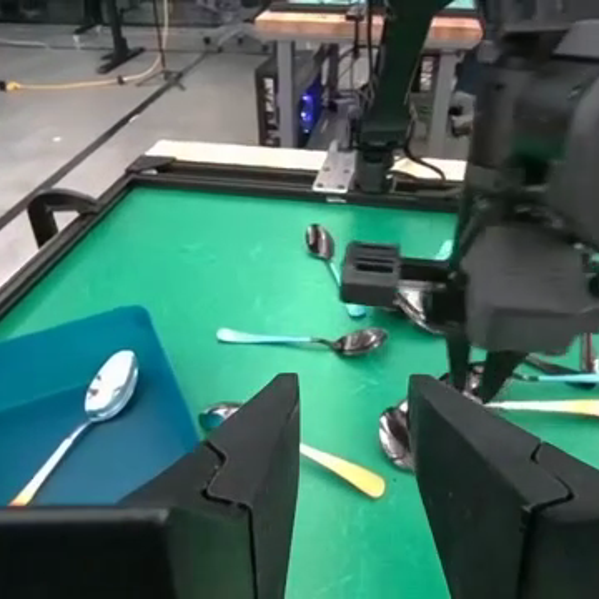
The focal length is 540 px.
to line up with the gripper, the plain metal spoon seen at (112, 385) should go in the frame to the right.
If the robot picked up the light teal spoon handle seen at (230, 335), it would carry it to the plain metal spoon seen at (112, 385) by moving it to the left in the frame.
